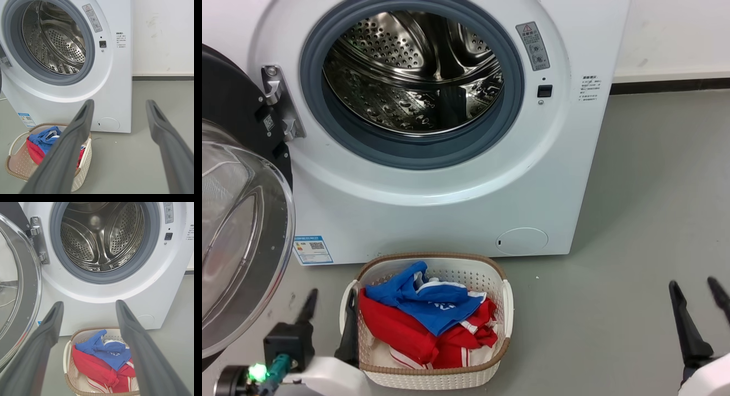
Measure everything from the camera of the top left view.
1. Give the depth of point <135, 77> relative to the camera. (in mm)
1071 millimetres.
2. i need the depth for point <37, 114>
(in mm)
733 millimetres.
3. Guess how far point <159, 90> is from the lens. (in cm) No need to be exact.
97 centimetres.
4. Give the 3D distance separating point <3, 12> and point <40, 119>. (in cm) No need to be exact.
49 centimetres.
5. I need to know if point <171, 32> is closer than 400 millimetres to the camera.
No.
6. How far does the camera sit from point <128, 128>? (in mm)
651 millimetres.
